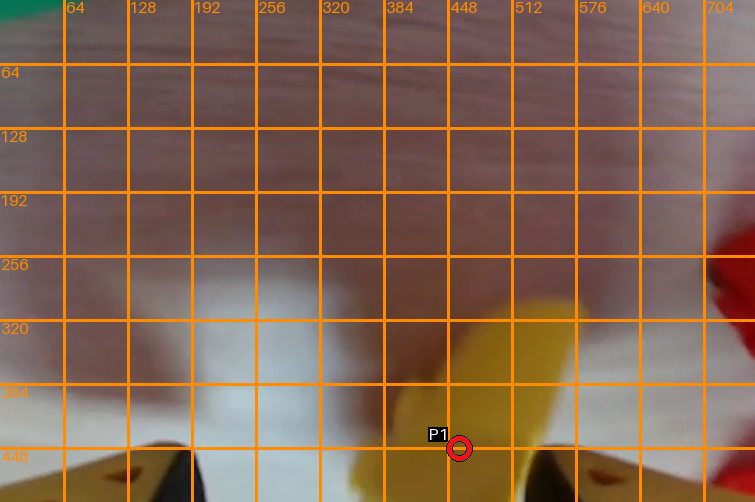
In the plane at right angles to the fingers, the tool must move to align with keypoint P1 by 0.5 in to the right and 0.5 in up.
